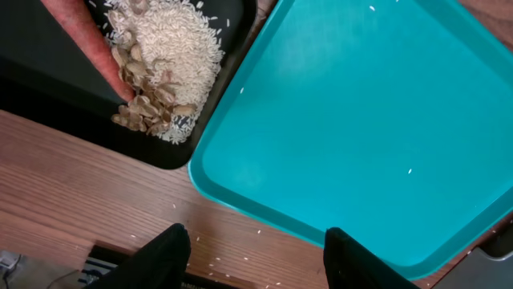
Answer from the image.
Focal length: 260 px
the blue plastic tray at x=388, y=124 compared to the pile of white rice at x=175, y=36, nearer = pile of white rice
